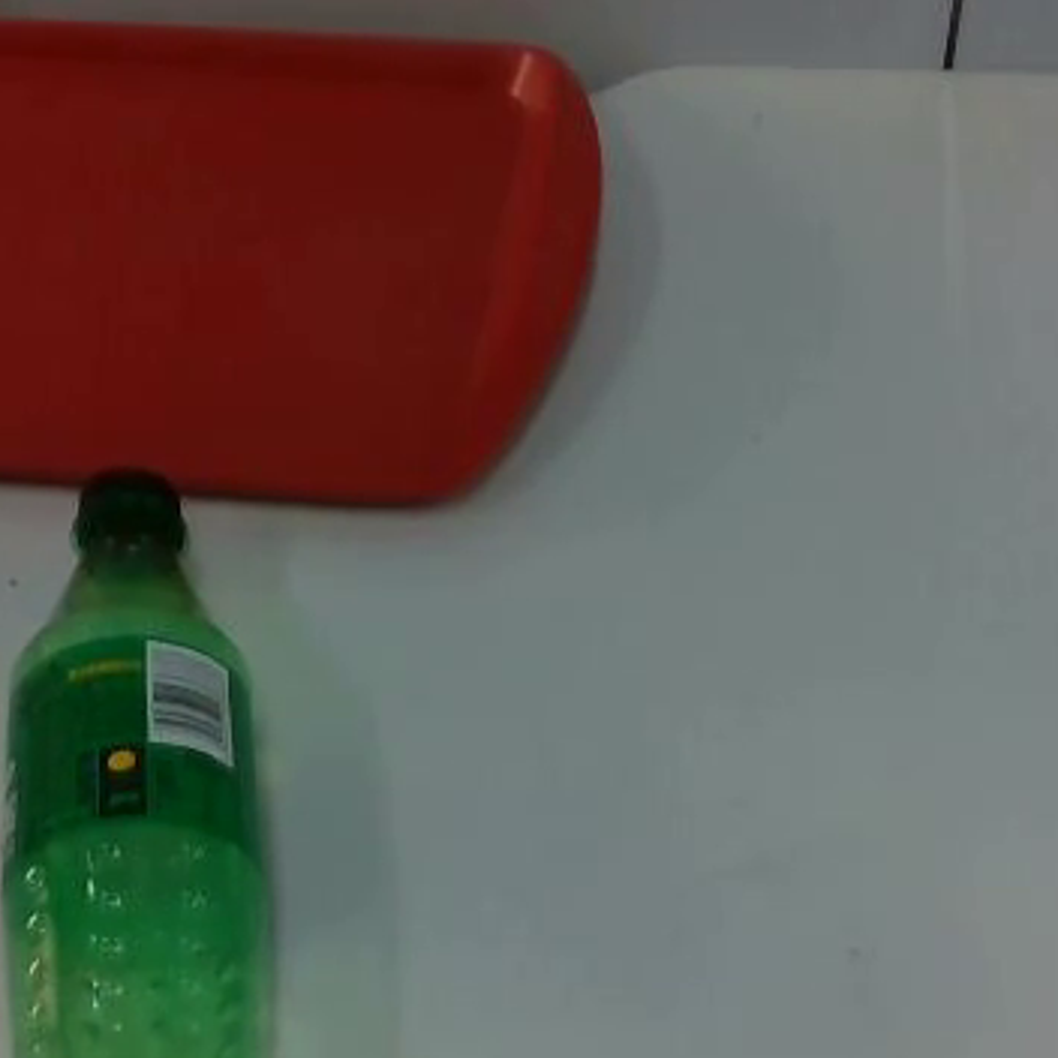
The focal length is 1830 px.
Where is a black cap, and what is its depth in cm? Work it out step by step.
Position in the image: (133, 506)
Edge pixels: (79, 508), (182, 511)
Size in the image = sqrt((182 - 79)**2 + (511 - 508)**2) = 103 px
Actual size ~ 2.8 cm
Depth = focal length * actual size / size in the image = 1830 * 2.8 / 103 = 49.7 cm
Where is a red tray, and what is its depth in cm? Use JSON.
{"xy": [272, 266], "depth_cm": 65.2}
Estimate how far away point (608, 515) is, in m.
0.57
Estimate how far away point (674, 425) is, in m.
0.60
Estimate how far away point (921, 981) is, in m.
0.46
